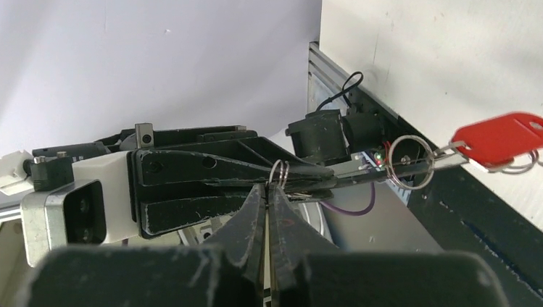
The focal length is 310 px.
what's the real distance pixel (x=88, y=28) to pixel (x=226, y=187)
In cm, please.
54.2cm
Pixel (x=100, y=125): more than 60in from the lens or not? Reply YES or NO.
NO
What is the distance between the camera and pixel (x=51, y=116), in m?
0.645m
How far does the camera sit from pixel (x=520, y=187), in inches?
11.8in
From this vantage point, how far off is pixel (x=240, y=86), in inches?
29.3in
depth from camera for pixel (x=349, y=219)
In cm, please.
69.6cm
